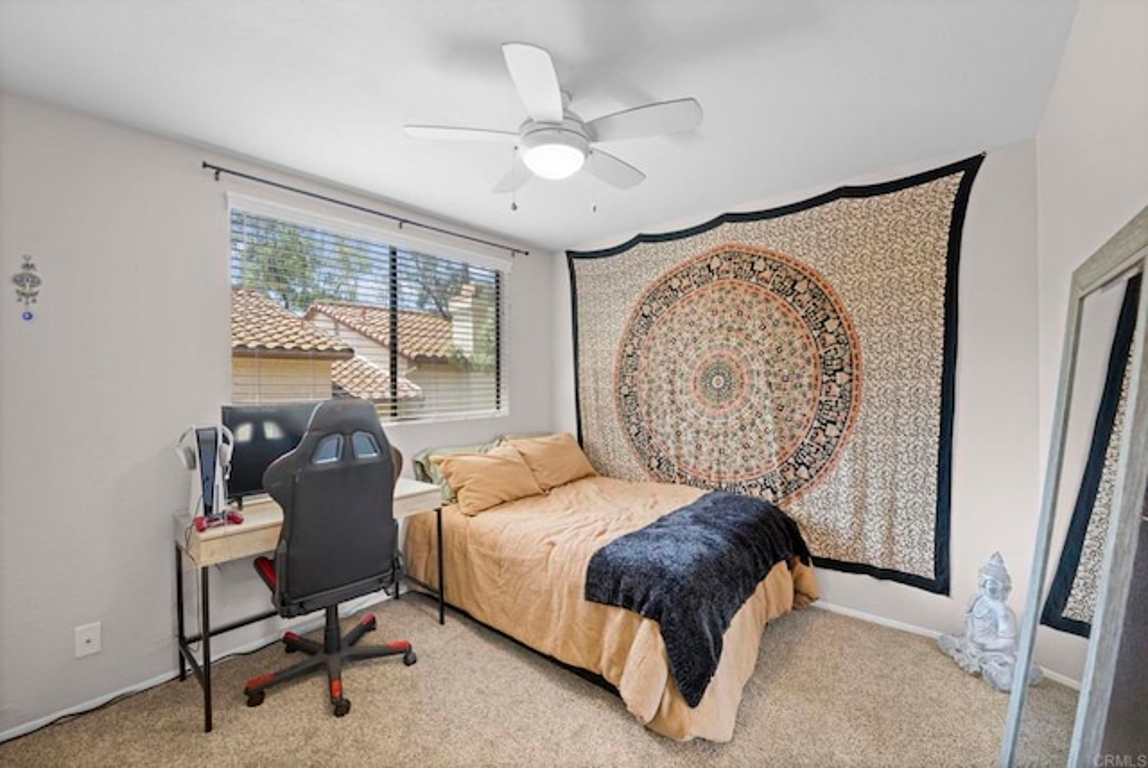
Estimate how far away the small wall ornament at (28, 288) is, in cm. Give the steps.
Edge pixels: (21, 260), (35, 316)
Actual size ≈ 21.8 cm
Apparent size = sqrt((35 - 21)^2 + (316 - 260)^2) = 58 px
Focal length ≈ 490 px
Distance from the camera = focal length * actual size / apparent size = 490 * 21.8 / 58 = 184.2 cm
